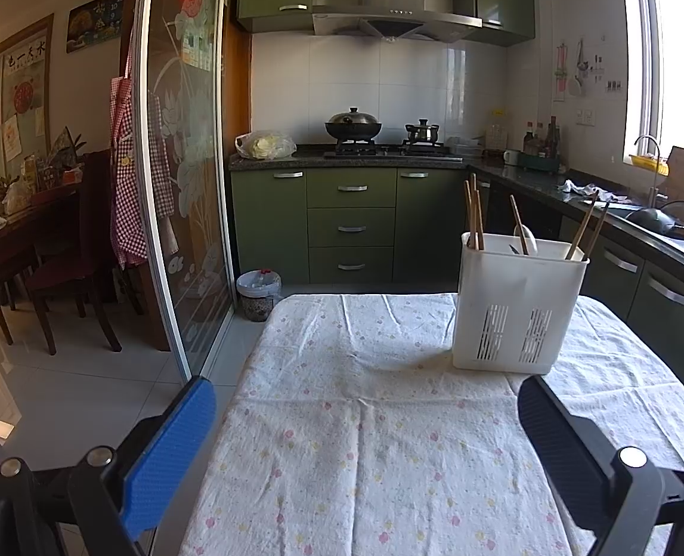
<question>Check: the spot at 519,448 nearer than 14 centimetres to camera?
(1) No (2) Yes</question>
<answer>(1)</answer>
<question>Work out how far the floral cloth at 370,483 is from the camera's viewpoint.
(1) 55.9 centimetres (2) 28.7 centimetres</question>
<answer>(2)</answer>
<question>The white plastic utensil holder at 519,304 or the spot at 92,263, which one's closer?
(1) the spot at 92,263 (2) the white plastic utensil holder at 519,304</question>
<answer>(2)</answer>
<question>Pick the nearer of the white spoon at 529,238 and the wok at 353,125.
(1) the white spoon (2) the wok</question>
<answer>(1)</answer>
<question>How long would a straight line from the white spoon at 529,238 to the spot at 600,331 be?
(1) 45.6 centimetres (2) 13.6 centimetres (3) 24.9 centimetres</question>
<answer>(3)</answer>
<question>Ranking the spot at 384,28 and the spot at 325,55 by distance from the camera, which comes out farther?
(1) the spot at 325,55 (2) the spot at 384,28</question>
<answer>(1)</answer>
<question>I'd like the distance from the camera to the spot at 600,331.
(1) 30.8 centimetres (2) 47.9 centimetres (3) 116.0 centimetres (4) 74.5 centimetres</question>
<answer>(2)</answer>
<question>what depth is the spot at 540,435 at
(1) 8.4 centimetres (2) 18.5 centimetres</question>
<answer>(1)</answer>
